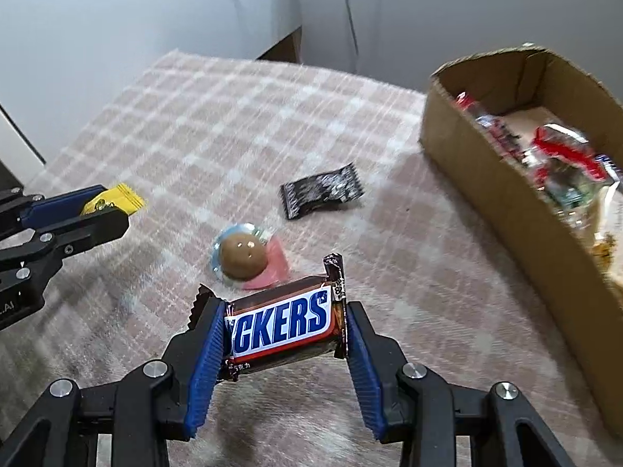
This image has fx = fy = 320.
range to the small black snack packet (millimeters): 202
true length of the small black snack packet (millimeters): 51
